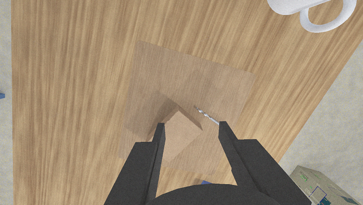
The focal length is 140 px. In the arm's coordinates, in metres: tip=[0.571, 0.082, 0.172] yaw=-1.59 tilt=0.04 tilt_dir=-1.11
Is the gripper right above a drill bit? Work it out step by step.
Drill bit: at (207, 116)
Spot straight below the gripper: (184, 98)
Offset right in the image ≈ 0.046 m
Offset up in the image ≈ -0.038 m
Image right, in the arm's axes = (cos(yaw), sin(yaw)) = (cos(-1.59), sin(-1.59)) = (-0.019, -1.000)
Image up, in the arm's axes = (-sin(yaw), cos(yaw)) = (1.000, -0.019)
Move = offset right * image right + offset up * image up = 0.046 * (-0.019, -1.000) + (-0.038) * (1.000, -0.019) = (-0.039, -0.045) m
New position = tip + move = (0.571, 0.082) + (-0.039, -0.045) = (0.532, 0.037) m
Distance to move = sqrt((-0.039)^2 + (-0.045)^2) = 0.060 m
Lined up (within 0.02 m)? 0.060 >= 0.02, so no
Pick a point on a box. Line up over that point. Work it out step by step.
Box: at (177, 132)
Spot straight below the gripper: (184, 98)
Offset right in the image ≈ -0.016 m
Offset up in the image ≈ -0.057 m
Image right, in the arm's axes = (cos(yaw), sin(yaw)) = (cos(-1.59), sin(-1.59)) = (-0.019, -1.000)
Image up, in the arm's axes = (-sin(yaw), cos(yaw)) = (1.000, -0.019)
Move = offset right * image right + offset up * image up = -0.016 * (-0.019, -1.000) + (-0.057) * (1.000, -0.019) = (-0.057, 0.017) m
New position = tip + move = (0.571, 0.082) + (-0.057, 0.017) = (0.514, 0.099) m
Distance to move = sqrt((-0.057)^2 + 0.017^2) = 0.059 m
Lined up before moving (within 0.02 m)? 0.059 >= 0.02, so no
